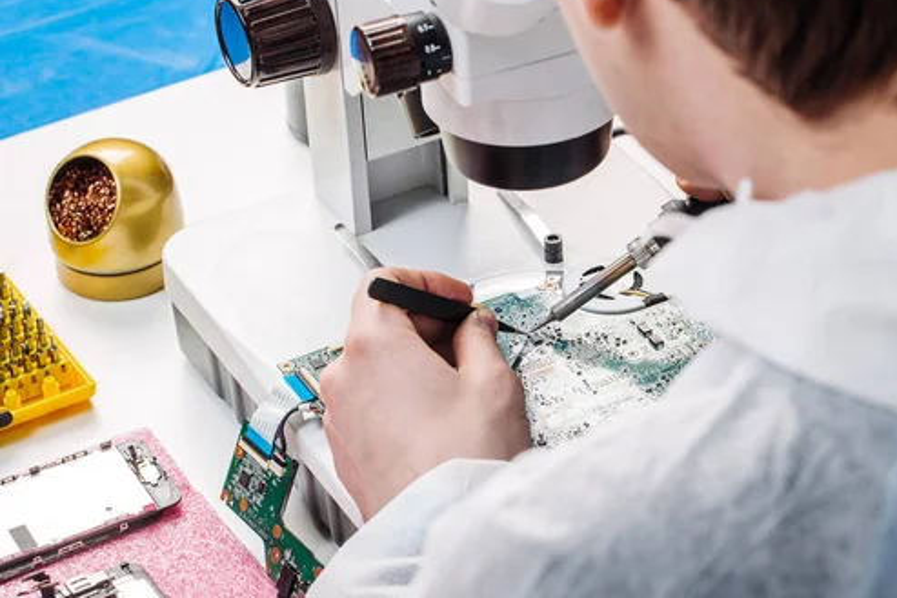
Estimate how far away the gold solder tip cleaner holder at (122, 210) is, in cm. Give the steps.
Edge pixels: (113, 137), (113, 301)
Real size: about 8.1 cm
Apparent size = 301 - 137 = 164 px
Focal length: about 2420 px
Distance = focal length * real size / apparent size = 2420 * 8.1 / 164 = 119.5 cm
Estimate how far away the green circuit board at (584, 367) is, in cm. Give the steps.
Edge pixels: (499, 338), (708, 338)
Real size: about 9.1 cm
Apparent size = 708 - 499 = 209 px
Distance = focal length * real size / apparent size = 2420 * 9.1 / 209 = 105.4 cm
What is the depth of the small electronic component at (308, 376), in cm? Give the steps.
Edge pixels: (280, 372), (342, 348)
Real size: about 2.9 cm
Apparent size = sqrt((342 - 280)^2 + (372 - 348)^2) = 66 px
Distance = focal length * real size / apparent size = 2420 * 2.9 / 66 = 106.3 cm
